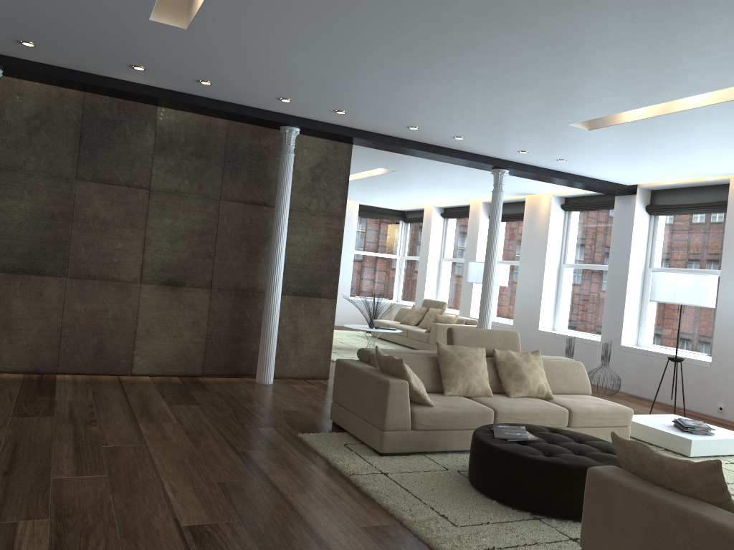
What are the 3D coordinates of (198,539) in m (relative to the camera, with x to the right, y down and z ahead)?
(-0.81, 1.28, 3.06)

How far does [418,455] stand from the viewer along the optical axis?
4837 mm

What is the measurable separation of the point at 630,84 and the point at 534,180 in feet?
15.7

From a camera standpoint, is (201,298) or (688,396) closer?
(201,298)

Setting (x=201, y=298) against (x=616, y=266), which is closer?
(x=201, y=298)

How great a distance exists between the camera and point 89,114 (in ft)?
21.3

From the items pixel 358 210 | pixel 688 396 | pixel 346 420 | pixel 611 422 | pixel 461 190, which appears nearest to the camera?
pixel 346 420

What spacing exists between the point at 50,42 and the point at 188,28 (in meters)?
1.50

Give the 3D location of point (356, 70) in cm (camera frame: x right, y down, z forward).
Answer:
(-8, -167, 519)

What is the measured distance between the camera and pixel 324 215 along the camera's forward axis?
7.66 m

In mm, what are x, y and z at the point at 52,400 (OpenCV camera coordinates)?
(-2683, 1074, 5426)

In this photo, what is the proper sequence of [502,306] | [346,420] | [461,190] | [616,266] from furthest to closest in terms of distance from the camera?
1. [502,306]
2. [461,190]
3. [616,266]
4. [346,420]

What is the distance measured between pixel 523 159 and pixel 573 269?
3.35m

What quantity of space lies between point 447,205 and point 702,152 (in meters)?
7.32

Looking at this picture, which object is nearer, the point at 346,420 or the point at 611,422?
the point at 346,420

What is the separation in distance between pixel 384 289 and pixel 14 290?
34.6ft

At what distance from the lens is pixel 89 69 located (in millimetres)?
5959

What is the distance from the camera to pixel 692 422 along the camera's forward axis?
5.98m

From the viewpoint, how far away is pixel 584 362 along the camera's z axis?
9.90 meters

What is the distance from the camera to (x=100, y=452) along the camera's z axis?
4204mm

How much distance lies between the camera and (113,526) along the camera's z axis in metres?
3.11

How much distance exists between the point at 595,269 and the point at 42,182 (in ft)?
26.4

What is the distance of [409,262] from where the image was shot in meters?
15.8
